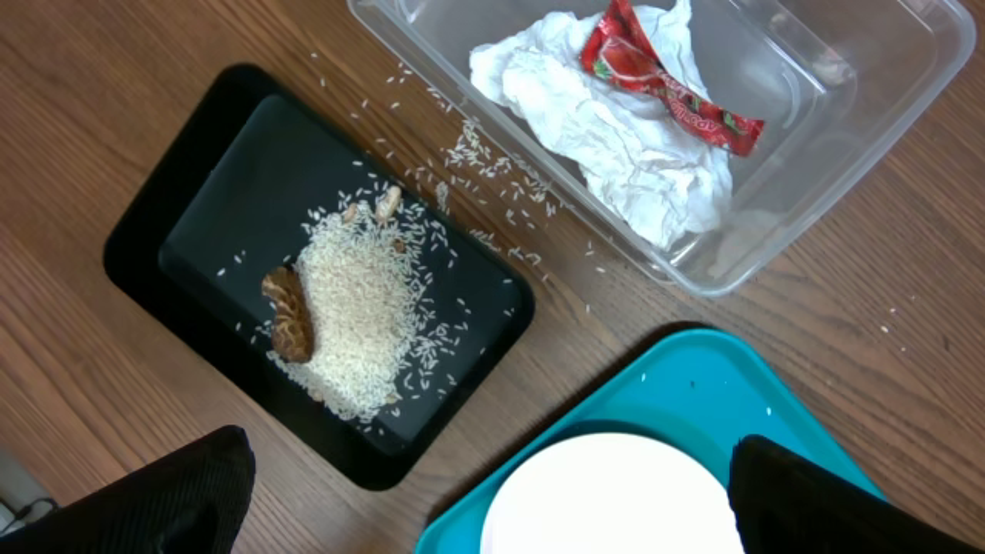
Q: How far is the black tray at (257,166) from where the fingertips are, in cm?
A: 35.0
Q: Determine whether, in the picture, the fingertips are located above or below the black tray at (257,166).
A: below
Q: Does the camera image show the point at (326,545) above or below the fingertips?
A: below
